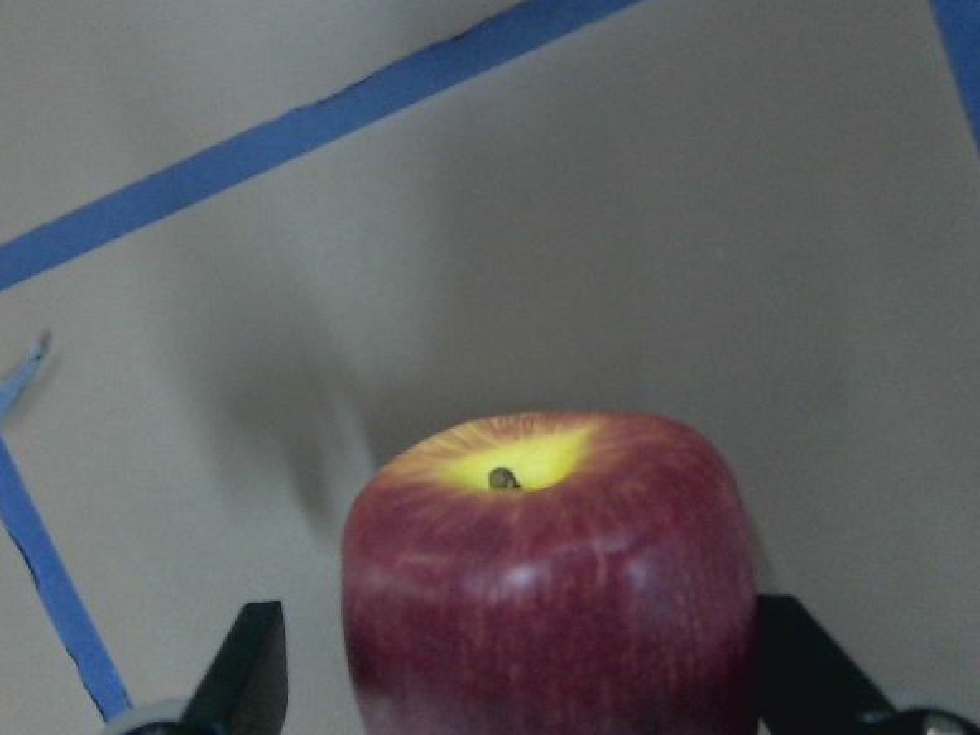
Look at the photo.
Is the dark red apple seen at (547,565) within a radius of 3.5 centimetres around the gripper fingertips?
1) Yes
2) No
2)

